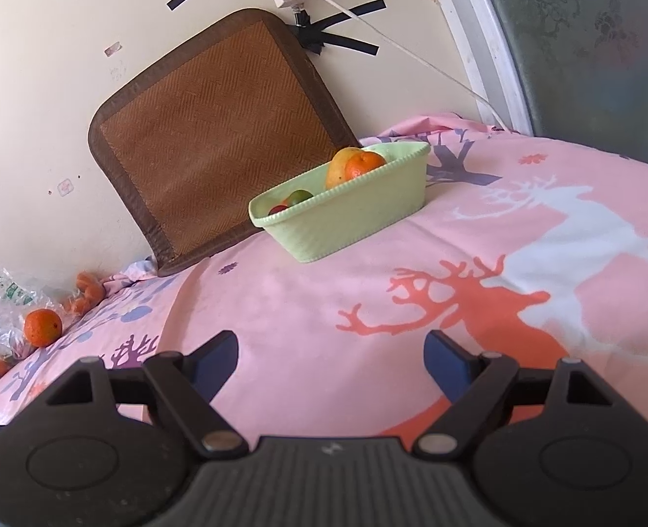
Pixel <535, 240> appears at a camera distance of 20.6 centimetres.
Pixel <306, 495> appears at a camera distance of 4.3 centimetres.
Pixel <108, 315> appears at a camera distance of 46.1 centimetres.
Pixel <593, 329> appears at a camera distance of 13.2 centimetres.
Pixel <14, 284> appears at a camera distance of 50.9 centimetres.
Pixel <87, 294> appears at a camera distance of 57.0 centimetres.
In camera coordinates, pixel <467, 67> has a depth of 56.1 centimetres.
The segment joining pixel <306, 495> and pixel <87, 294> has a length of 68.3 centimetres.
